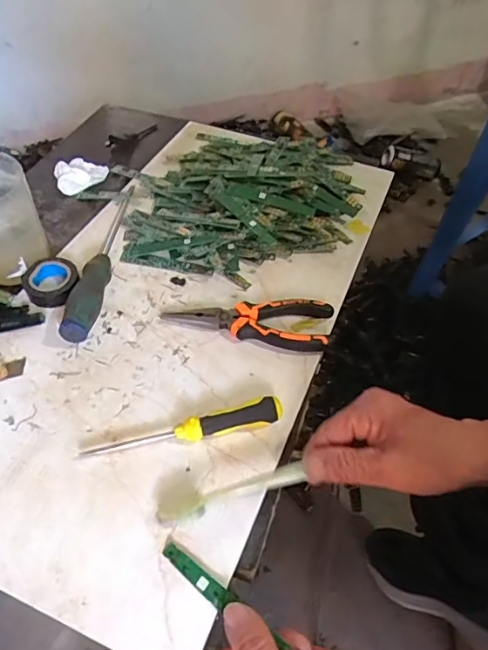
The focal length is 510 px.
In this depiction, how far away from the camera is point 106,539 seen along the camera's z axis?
354mm

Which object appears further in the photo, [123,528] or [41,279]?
[41,279]

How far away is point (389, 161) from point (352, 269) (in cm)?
71.2

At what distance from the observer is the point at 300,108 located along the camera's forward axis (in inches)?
48.90

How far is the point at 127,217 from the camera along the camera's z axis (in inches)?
22.70

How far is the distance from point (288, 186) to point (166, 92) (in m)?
0.84

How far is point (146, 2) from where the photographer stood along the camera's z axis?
1.19 m

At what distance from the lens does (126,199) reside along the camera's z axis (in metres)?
0.59

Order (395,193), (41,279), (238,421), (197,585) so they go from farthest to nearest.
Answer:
1. (395,193)
2. (41,279)
3. (238,421)
4. (197,585)

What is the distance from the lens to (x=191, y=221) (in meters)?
0.56

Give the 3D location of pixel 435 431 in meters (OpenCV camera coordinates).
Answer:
(0.130, 0.073, 0.346)

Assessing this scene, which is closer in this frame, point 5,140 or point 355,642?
point 355,642

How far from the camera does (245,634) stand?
0.30 m

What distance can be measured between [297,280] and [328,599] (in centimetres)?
48.8

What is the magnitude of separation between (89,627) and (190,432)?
0.469 ft

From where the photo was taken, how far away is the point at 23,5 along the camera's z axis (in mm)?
1074

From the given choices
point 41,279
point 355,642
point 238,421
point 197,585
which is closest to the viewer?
point 197,585

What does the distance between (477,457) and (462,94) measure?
1099 millimetres

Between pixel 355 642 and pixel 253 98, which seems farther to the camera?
pixel 253 98

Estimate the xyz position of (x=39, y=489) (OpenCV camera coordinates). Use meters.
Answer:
(-0.151, 0.121, 0.374)

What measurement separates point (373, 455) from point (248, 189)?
1.098 feet

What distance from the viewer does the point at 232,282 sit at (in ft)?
1.72

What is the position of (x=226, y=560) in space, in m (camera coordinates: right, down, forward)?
(-0.012, 0.164, 0.353)
